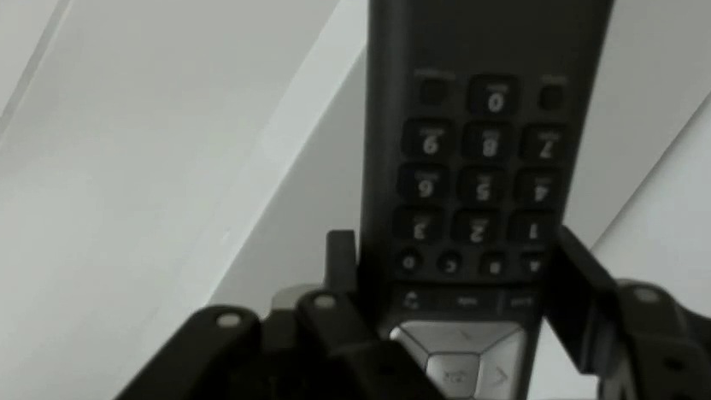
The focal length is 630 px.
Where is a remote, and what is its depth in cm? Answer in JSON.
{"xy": [486, 41], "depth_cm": 12.4}
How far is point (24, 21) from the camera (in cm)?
81.5
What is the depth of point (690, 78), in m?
0.354
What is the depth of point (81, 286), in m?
0.547
